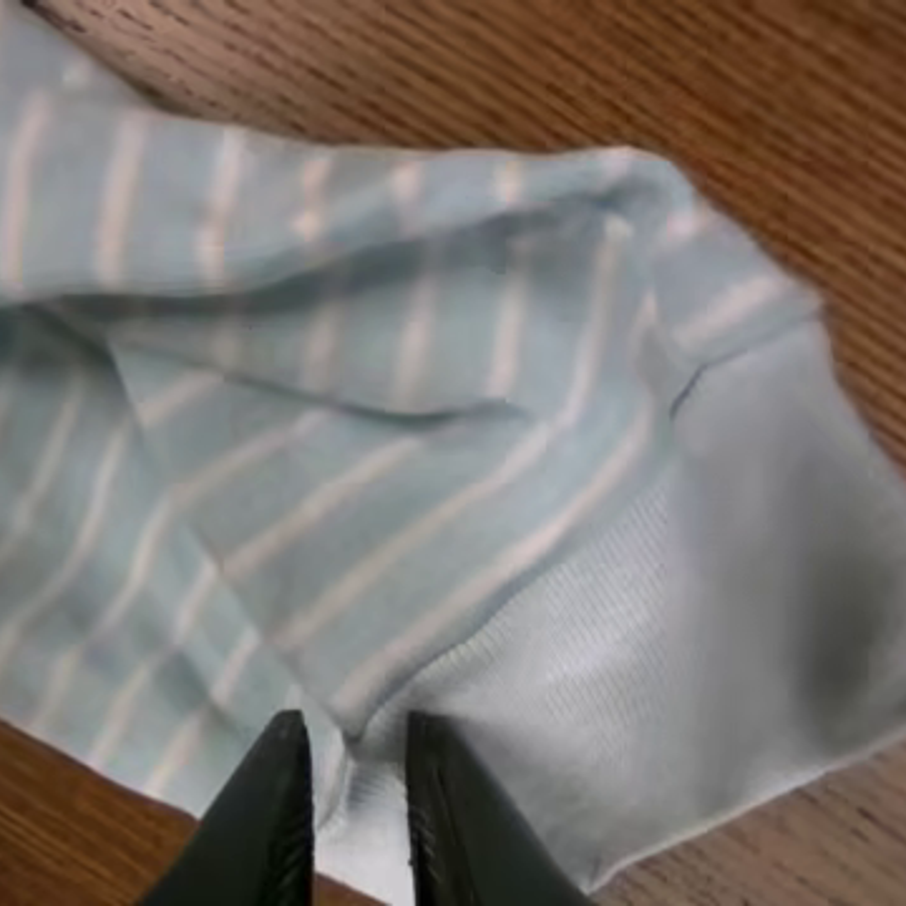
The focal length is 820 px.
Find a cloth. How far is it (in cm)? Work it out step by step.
Position in the image: (202, 424)
Endpoints: (194, 809), (349, 150)
Apparent size = √((349 − 194)² + (809 − 150)²) = 677 px
True size ≈ 9.5 cm
Depth = focal length × true size ÷ apparent size = 820 × 9.5 ÷ 677 = 11.5 cm
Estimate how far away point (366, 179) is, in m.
0.096
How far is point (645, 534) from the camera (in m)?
0.106
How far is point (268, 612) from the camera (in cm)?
11.3
